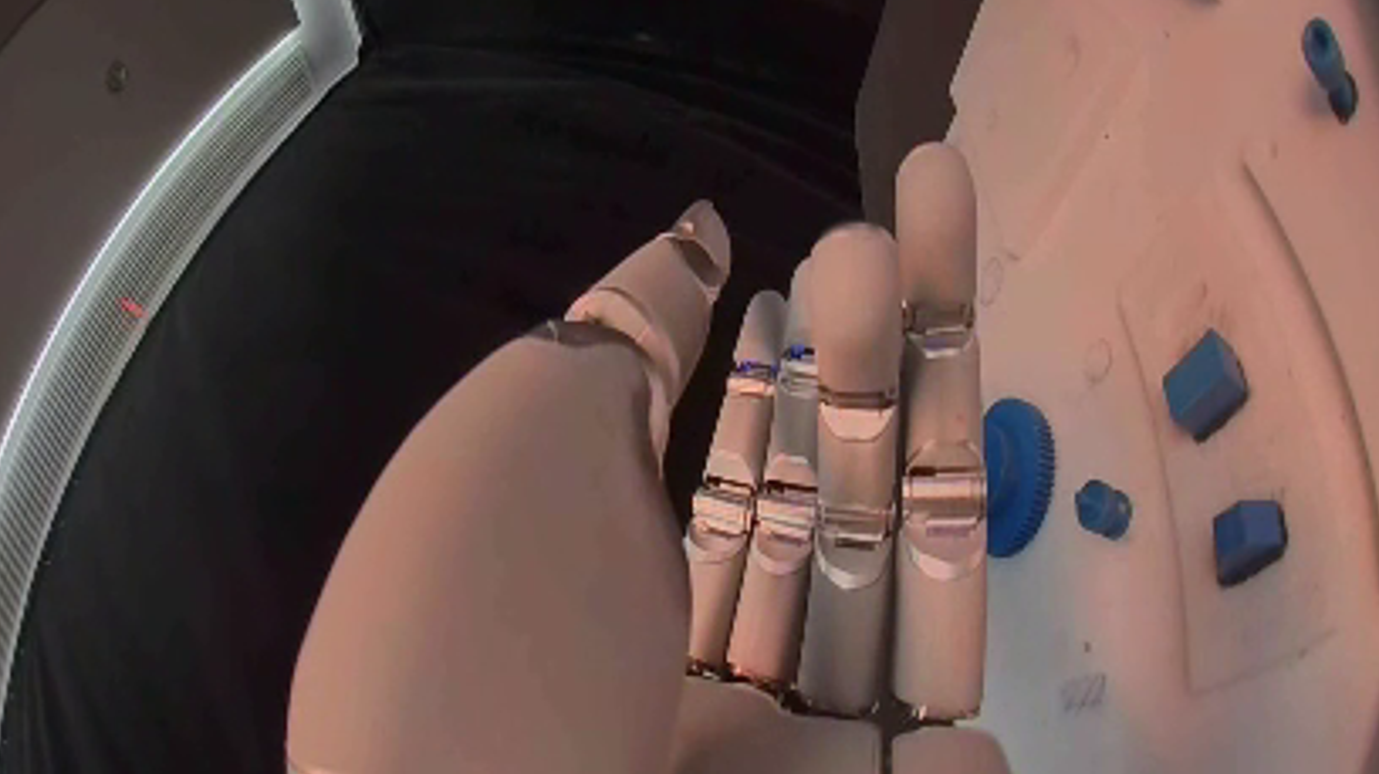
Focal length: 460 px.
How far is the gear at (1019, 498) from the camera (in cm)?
16.6
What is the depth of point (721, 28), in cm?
104.0
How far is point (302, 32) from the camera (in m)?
1.20
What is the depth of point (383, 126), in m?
1.14
